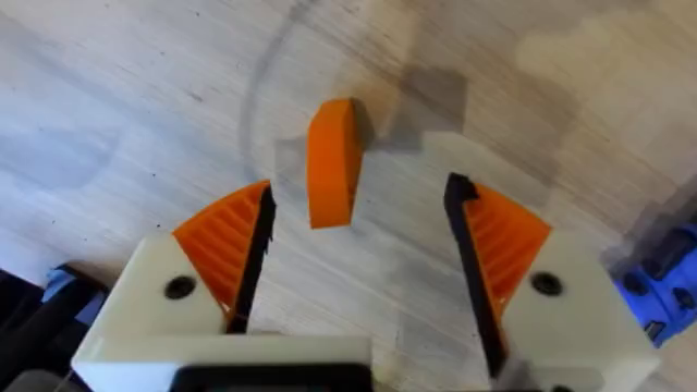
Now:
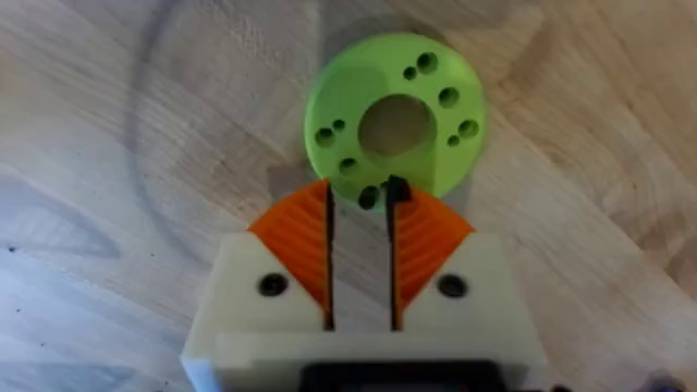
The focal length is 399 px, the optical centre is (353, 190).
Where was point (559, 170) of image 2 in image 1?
out of view
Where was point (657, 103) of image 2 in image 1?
out of view
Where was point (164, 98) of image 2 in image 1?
out of view
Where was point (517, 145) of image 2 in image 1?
out of view
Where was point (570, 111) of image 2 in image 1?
out of view
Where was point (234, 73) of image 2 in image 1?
out of view
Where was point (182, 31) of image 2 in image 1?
out of view
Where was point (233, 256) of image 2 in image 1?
moved
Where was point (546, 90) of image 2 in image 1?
out of view
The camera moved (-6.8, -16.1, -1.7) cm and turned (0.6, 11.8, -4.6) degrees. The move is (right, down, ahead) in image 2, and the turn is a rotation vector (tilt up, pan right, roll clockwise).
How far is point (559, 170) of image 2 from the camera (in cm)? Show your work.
Match in image 1: out of view, so can't triangulate
Estimated depth ≈ 23.9 cm
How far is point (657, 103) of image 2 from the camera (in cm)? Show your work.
Match in image 1: out of view, so can't triangulate
Estimated depth ≈ 22.9 cm
